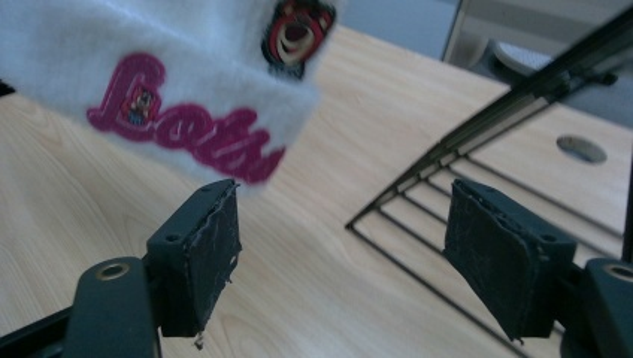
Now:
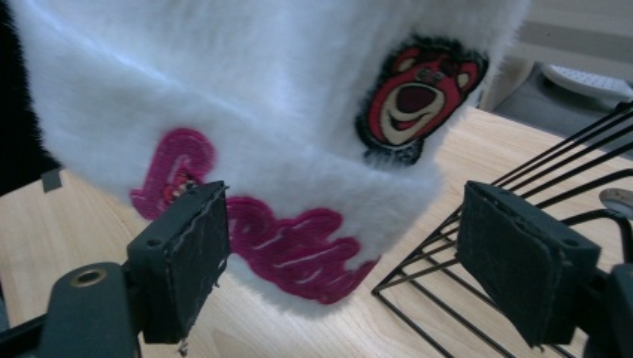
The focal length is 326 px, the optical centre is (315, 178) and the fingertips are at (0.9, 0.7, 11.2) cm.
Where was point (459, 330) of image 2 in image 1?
[433, 260]
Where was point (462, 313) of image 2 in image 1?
[435, 244]
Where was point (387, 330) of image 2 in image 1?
[361, 261]
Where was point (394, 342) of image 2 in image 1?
[369, 272]
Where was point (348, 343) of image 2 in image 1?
[322, 275]
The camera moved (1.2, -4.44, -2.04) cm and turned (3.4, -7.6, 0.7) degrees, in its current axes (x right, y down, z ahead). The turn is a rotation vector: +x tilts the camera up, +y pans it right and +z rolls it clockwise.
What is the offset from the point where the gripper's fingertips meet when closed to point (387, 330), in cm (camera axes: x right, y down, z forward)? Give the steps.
Same point in image 1: (361, 261)
Lens distortion: small
With the camera's turn undone = (361, 261) rotated by (-3.4, 7.6, -0.7) degrees = (409, 284)
Shift in y = 284 - 330 = -46 px
Pixels from centre = 284 - 178 = 106 px
Depth = (focal length × move down - pixels from centre × move ahead) / shift = (326 × (-4.44) - 106 × (-2.04)) / (-46) = (-1447.44 - (-216.24)) / (-46) = -1231.2 / (-46) = 26.8 cm
Right of the camera = (x - centre x) × depth / focal length = (387 - 315) × 26.8 / 326 = 5.9 cm
Down from the camera = (y - centre y) × depth / focal length = (330 - 178) × 26.8 / 326 = 12.5 cm
Offset = (right, down, depth) - fingertips = (5.9, 12.5, 26.8) - (0.9, 0.7, 11.2) = (5.0, 11.8, 15.6) cm
Between the fingers? no
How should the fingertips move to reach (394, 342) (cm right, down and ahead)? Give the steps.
Same point in image 1: (369, 272)
Lens distortion: small
With the camera's turn undone = (369, 272) rotated by (-3.4, 7.6, -0.7) degrees = (418, 296)
Shift in y = 296 - 342 = -46 px
Pixels from centre = 296 - 178 = 118 px
Depth = (focal length × move down - pixels from centre × move ahead) / shift = (326 × (-4.44) - 118 × (-2.04)) / (-46) = (-1447.44 - (-240.72)) / (-46) = -1206.72 / (-46) = 26.2 cm
Right of the camera = (x - centre x) × depth / focal length = (394 - 315) × 26.2 / 326 = 6.3 cm
Down from the camera = (y - centre y) × depth / focal length = (342 - 178) × 26.2 / 326 = 13.2 cm
Offset = (right, down, depth) - fingertips = (6.3, 13.2, 26.2) - (0.9, 0.7, 11.2) = (5.4, 12.5, 15.0) cm
Between the fingers? no
